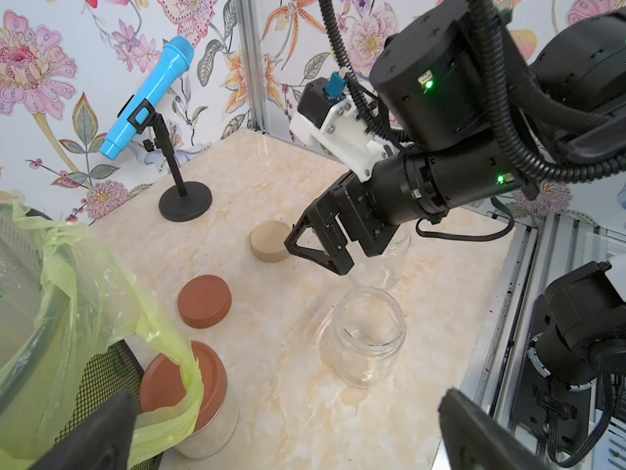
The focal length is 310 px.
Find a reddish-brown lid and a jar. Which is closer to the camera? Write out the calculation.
Reddish-brown lid: pixel (205, 296), depth ≈ 48.9 cm
Jar: pixel (161, 393), depth ≈ 30.3 cm
Depths: 30.3 < 48.9
Closer to the camera: jar
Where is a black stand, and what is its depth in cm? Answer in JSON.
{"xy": [186, 199], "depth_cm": 66.1}
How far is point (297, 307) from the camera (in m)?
0.489
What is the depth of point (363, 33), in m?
0.632
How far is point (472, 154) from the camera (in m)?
0.195
